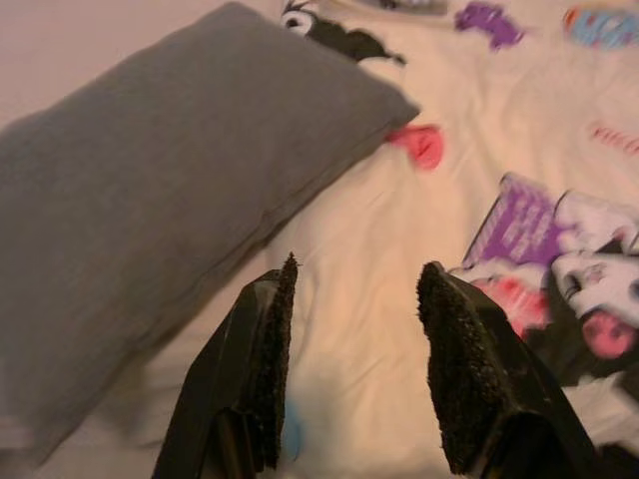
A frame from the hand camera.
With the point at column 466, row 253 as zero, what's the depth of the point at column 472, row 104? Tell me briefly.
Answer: The point at column 472, row 104 is 0.112 m farther back.
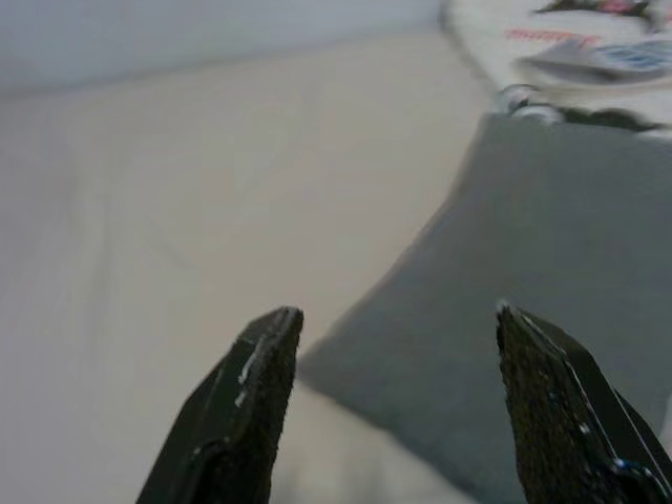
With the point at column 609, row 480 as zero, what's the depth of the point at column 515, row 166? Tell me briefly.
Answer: The point at column 515, row 166 is 0.385 m farther back.
